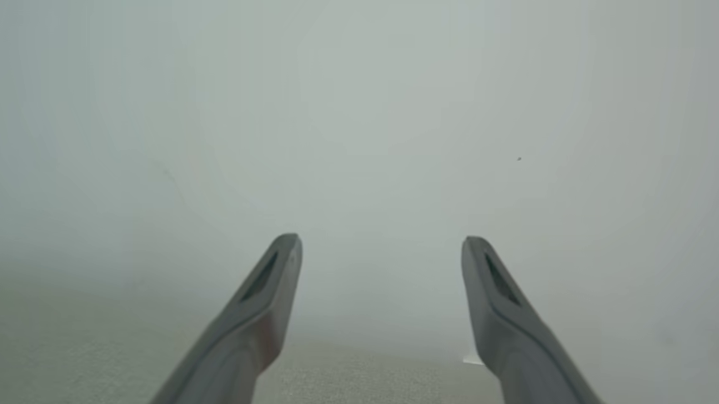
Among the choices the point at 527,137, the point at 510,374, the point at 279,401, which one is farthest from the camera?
the point at 527,137

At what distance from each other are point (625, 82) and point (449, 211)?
0.868ft

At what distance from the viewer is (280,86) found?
527 mm

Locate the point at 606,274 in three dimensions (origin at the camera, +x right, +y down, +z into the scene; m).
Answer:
(0.342, 0.102, 0.546)

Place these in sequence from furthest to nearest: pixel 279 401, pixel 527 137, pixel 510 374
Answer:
pixel 527 137
pixel 279 401
pixel 510 374

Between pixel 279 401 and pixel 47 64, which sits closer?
pixel 279 401

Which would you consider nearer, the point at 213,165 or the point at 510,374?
the point at 510,374

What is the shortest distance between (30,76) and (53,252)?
27.6 centimetres

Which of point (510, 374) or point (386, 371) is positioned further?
point (386, 371)

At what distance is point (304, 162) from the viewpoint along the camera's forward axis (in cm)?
56.1

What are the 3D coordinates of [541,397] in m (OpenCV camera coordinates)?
(0.029, 0.032, 0.065)

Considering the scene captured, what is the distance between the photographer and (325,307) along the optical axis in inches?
25.41

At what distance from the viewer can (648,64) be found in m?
0.437

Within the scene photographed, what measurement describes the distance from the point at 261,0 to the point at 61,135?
0.356m

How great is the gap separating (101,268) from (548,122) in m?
0.699

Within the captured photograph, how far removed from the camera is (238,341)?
76mm

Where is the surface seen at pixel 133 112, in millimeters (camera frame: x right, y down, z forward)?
(-309, -122, 570)

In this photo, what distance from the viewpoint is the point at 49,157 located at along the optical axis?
0.612 metres

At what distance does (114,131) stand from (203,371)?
2.021 ft

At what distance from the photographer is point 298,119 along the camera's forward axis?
0.539 m

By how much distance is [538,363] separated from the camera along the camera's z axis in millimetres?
69

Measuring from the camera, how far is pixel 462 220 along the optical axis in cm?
55.6

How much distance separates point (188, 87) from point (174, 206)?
0.178 m
